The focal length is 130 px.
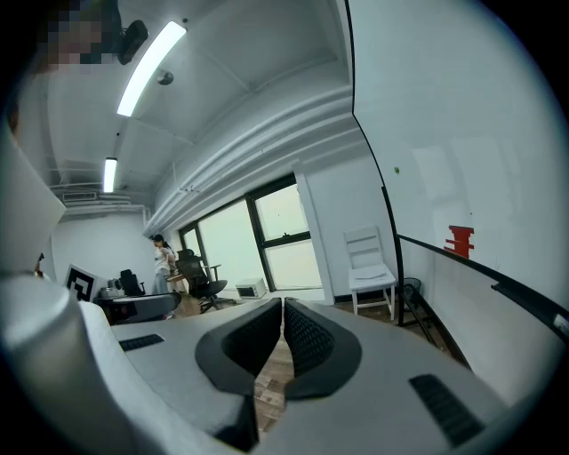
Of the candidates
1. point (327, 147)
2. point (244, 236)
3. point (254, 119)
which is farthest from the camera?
point (244, 236)

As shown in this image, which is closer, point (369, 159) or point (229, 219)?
point (369, 159)

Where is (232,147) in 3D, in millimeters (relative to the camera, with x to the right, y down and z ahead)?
(-551, -895, 1250)

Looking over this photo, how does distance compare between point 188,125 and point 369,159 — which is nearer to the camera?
point 369,159

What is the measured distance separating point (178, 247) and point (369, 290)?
4.328 metres

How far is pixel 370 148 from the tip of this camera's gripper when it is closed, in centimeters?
104.2

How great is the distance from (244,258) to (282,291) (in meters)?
0.896

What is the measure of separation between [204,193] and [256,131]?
5.343 feet

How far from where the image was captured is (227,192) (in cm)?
203.9

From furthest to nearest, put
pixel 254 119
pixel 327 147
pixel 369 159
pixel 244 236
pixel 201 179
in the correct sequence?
pixel 244 236
pixel 201 179
pixel 254 119
pixel 327 147
pixel 369 159

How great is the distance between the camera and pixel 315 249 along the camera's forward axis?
5.050 ft

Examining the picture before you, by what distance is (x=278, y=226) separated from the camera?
205.4 cm

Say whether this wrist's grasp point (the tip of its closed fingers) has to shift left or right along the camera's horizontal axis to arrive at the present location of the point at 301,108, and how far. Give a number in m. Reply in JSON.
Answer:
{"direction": "right", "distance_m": 0.163}

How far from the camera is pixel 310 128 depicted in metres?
1.256

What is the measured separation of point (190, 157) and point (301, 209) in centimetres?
240.6

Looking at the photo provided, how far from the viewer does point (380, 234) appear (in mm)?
1254

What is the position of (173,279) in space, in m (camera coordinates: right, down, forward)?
(-1.918, 0.846, 1.883)

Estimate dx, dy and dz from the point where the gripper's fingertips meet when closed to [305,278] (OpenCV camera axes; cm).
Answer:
(32.9, 67.3, 186.4)

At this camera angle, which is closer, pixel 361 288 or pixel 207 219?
pixel 361 288

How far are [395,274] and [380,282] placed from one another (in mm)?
499

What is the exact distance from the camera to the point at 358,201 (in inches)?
51.96

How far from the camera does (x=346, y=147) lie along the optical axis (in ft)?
4.266

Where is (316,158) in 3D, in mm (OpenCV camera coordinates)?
(376, -853, 1456)

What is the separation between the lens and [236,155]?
4.709 ft

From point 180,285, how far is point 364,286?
4367mm

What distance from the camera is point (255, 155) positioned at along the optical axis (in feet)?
5.009

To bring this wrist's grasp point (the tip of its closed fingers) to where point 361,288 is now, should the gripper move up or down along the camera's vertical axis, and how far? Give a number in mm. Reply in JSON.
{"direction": "down", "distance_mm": 433}
